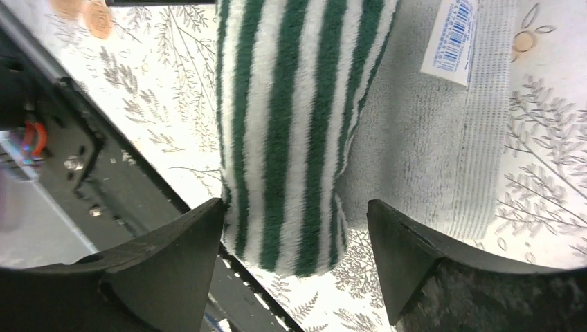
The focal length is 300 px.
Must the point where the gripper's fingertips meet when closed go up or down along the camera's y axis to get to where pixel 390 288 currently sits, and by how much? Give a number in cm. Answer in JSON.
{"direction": "down", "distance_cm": 2.8}

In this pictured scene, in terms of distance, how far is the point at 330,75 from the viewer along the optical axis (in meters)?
0.12

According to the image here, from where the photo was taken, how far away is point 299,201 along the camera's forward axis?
0.13 metres

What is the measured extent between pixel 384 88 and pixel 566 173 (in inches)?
4.04

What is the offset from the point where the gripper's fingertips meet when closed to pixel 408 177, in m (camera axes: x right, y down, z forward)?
(0.062, -0.013, 0.015)

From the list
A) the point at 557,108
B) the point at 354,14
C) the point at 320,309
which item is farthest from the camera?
the point at 320,309

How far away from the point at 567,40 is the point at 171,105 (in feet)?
0.80

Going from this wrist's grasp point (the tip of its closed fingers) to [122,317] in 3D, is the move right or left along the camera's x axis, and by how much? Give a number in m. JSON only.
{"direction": "left", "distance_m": 0.037}

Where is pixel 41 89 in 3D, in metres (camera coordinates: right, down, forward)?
(-0.232, -0.073, 0.270)

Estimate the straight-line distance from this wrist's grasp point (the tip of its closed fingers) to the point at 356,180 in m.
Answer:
0.05

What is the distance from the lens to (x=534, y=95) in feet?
0.49

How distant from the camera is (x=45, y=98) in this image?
27.1 centimetres

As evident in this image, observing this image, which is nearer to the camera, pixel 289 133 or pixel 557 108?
pixel 289 133

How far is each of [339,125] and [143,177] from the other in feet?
0.67

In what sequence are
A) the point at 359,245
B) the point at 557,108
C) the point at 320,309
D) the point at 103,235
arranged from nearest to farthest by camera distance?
1. the point at 557,108
2. the point at 359,245
3. the point at 320,309
4. the point at 103,235

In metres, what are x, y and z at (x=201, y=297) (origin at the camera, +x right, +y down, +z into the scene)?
(-0.037, 0.050, 0.117)

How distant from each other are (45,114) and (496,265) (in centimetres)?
35.7

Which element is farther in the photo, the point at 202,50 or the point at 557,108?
the point at 202,50

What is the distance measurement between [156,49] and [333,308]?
0.771 ft

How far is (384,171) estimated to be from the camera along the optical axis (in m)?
0.17

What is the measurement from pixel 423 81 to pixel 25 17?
13.41 inches

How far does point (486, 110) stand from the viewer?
143mm

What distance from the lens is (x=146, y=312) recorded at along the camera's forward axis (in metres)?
0.07

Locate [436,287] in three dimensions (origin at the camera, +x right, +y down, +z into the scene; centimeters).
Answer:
(3.6, 3.0, 7.7)

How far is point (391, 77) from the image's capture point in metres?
0.16

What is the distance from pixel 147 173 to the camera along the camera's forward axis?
258 mm

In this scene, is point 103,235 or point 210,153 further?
point 103,235
